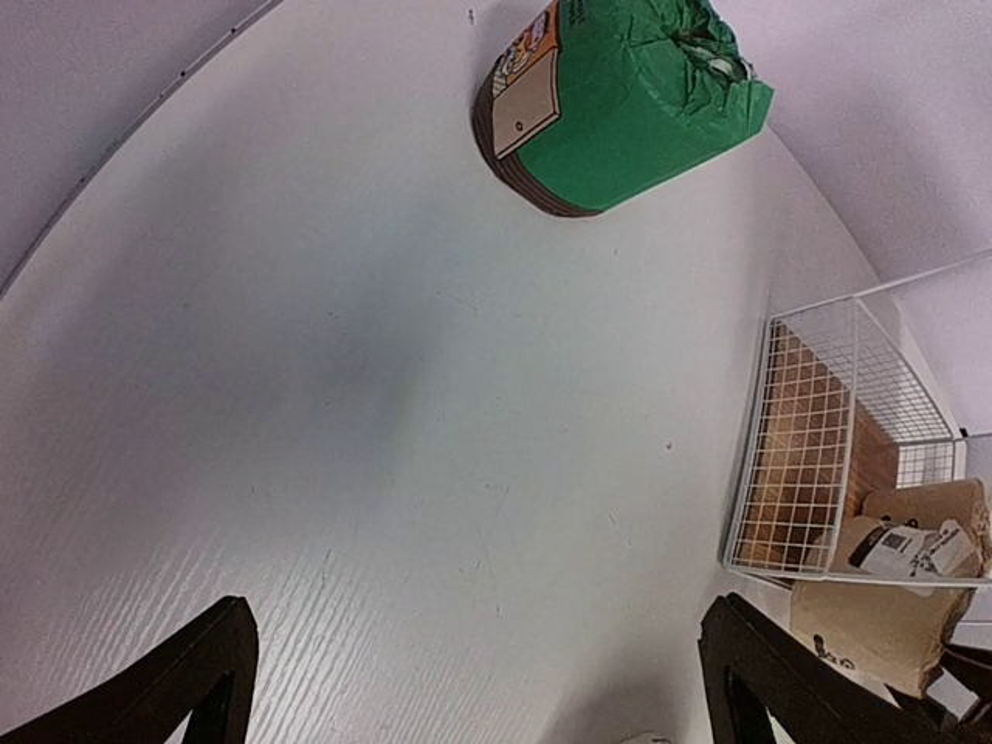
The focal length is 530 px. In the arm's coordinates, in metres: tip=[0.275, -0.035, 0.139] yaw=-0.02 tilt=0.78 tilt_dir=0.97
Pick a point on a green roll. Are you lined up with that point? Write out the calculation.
Green roll: pixel (617, 93)
Where the gripper would land if it went straight down: (327, 538)
Gap right in the picture ≈ 0.083 m
Gap up in the picture ≈ 0.183 m
Picture right, in the arm's axes = (cos(yaw), sin(yaw)) = (cos(-0.02), sin(-0.02)) = (1.000, -0.020)
Picture up, in the arm's axes = (-sin(yaw), cos(yaw)) = (0.020, 1.000)
Move = gap right × picture right + gap up × picture up = 0.083 × (1.000, -0.020) + 0.183 × (0.020, 1.000) = (0.087, 0.181) m
Target = tip + move = (0.275, -0.035) + (0.087, 0.181) = (0.362, 0.146) m
Distance to move = √(0.087² + 0.181²) = 0.201 m
Lined up (within 0.02 m)? 0.201 ≥ 0.02, so no
